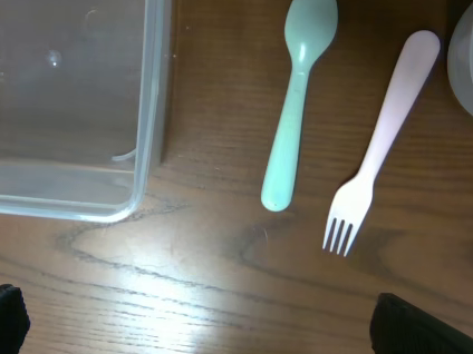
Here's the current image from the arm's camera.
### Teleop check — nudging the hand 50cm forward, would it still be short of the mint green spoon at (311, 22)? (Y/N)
N

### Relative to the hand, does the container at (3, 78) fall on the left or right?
left

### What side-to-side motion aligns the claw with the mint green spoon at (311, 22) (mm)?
right 77mm

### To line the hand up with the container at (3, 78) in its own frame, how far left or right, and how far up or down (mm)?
left 146mm and up 32mm

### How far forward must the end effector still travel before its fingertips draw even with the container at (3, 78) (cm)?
about 21.2cm

